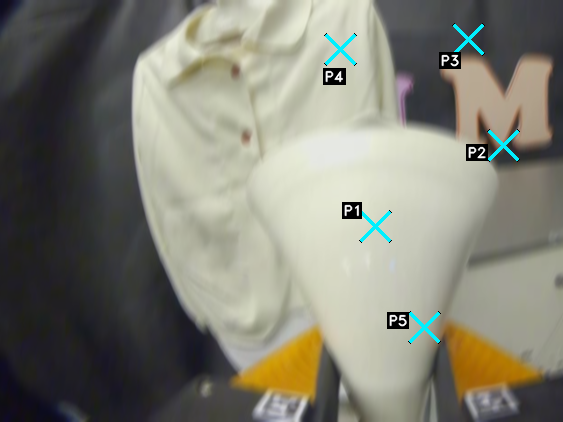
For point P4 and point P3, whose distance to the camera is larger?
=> point P3
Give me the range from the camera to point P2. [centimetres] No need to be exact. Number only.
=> 57
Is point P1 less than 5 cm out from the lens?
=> no
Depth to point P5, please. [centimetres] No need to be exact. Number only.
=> 9
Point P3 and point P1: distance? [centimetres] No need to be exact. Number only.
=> 74
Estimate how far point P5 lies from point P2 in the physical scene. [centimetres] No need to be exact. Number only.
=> 75
